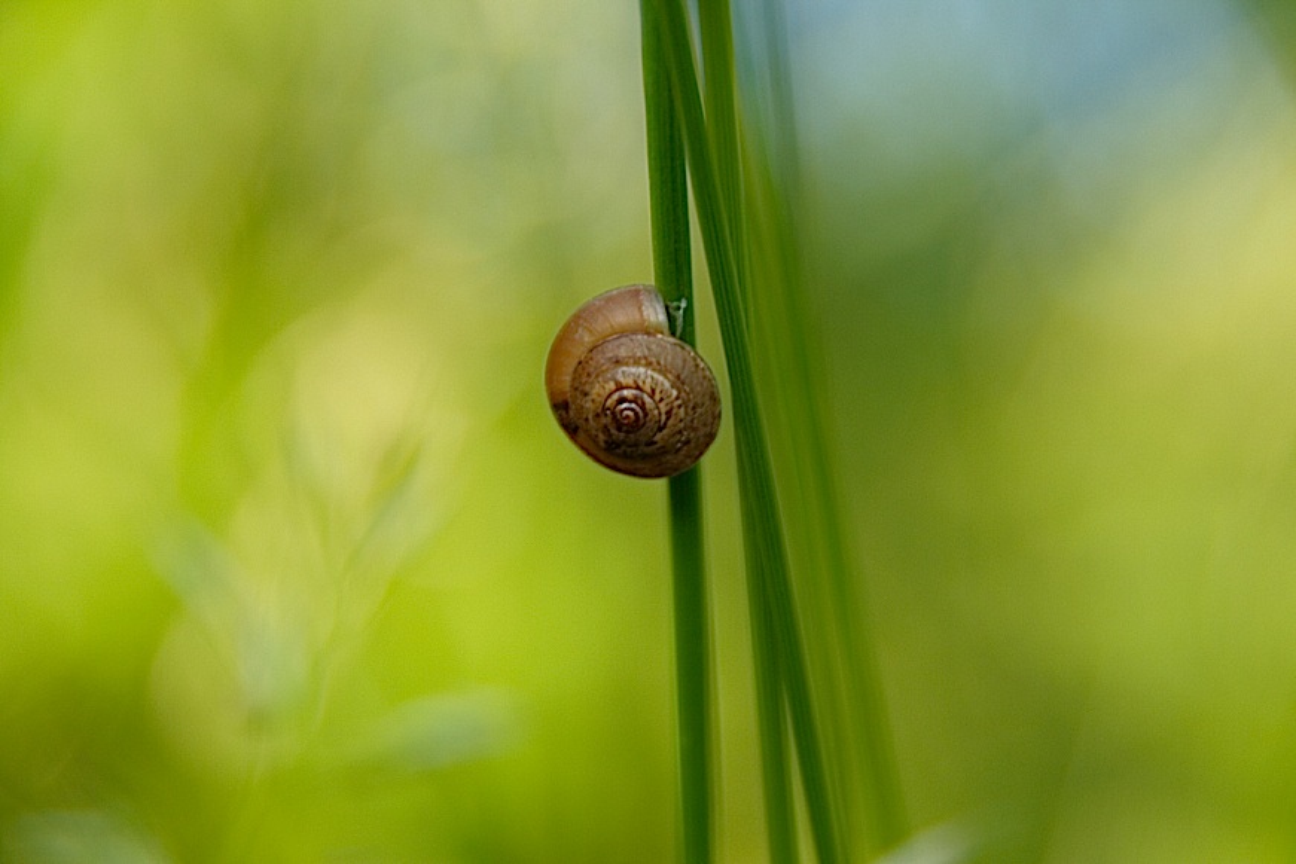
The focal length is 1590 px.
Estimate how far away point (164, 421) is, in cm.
12.2
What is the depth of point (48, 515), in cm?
12.2
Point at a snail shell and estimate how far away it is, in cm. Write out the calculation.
Position in the image: (631, 385)
Endpoints: (584, 305), (683, 470)
Apparent span = √((683 − 584)² + (470 − 305)²) = 192 px
Actual span ≈ 1.2 cm
Depth = focal length × actual span / apparent span = 1590 × 1.2 / 192 = 9.9 cm
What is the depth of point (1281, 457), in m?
0.110
